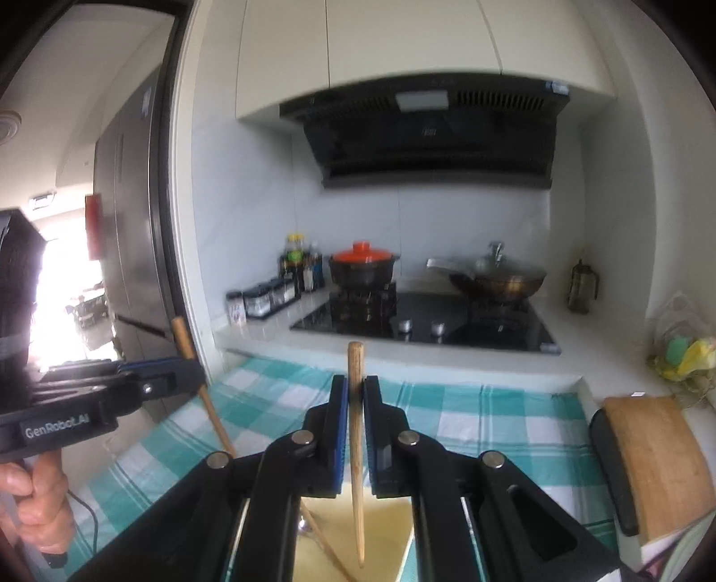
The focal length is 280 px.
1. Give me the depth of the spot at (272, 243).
1067 millimeters
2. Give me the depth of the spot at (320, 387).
607 millimeters
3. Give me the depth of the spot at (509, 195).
857 millimeters
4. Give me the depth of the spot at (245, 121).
782 millimeters
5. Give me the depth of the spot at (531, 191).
814 millimeters
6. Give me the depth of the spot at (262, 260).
1018 millimeters
